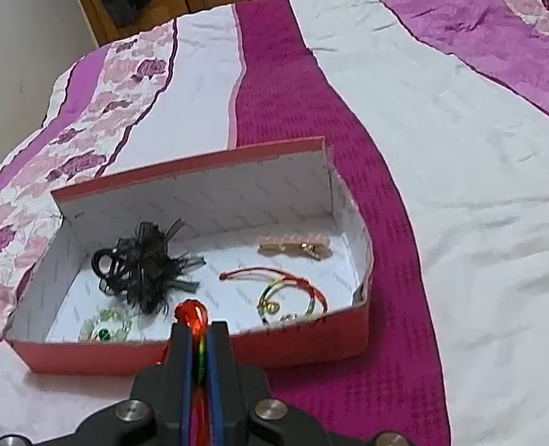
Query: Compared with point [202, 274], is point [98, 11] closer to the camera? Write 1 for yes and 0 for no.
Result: 0
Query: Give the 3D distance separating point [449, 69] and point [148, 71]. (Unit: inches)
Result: 32.1
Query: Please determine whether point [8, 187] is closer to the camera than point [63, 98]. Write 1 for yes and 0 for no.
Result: 1
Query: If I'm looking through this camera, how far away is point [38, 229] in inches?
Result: 17.6
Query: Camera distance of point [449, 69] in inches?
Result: 24.8
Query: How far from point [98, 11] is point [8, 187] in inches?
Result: 112.8
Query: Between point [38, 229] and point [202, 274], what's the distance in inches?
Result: 10.6
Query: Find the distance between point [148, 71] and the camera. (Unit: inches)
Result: 41.1
